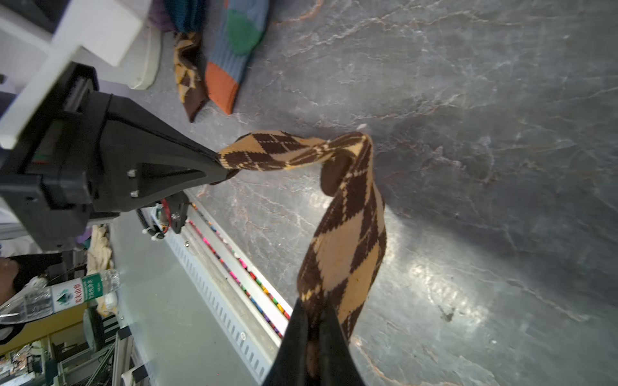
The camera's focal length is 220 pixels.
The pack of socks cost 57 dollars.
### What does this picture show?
A robot's grippers hold a brown and tan patterned sock over a grey marbled surface, with other socks lying nearby.

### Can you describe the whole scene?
Two dark robot grippers hold a brown and tan argyle sock stretched above a grey, marble-patterned tabletop. More socks lie near the top left, including a blue-grey one with an orange toe. Beyond the table's edge is a cluttered area with a clear plastic bottle with a green and white label.

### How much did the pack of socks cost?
The pack of socks cost 57 dollars.

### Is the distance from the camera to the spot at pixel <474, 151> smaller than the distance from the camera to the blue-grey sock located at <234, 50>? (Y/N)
Y

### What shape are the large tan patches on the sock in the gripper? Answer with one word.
Diamond

